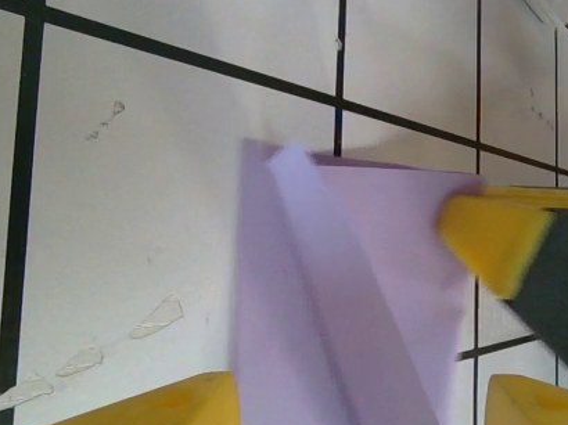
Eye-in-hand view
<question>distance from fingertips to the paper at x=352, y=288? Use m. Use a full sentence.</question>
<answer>The Euclidean distance from the gripper fingertips to the paper at x=352, y=288 is 0.104 meters.</answer>
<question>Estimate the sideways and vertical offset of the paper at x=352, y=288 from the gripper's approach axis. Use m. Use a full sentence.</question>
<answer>To line the gripper up with the paper at x=352, y=288 in its own frame, it should move 0.002 meters left and 0.044 meters down.</answer>
